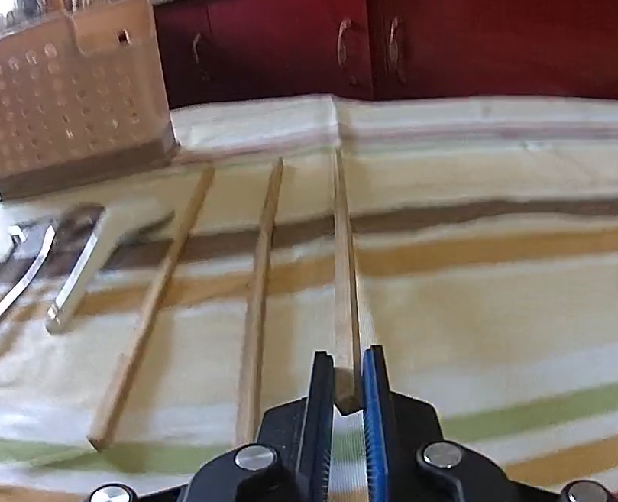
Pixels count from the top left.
Seen from the camera, the spot at x=391, y=71 lies at a depth of 26.1 inches.
distance from the spot at x=391, y=71 to the spot at x=264, y=129 is roughly 13.3 inches
The z-distance from the camera to the spot at x=419, y=370 is 6.1 inches.
The distance from the camera to the spot at x=264, y=129 minus the distance to the spot at x=614, y=375 comes out to 10.9 inches.
From the viewpoint of this photo, the spot at x=321, y=455 is 3.4 inches away.
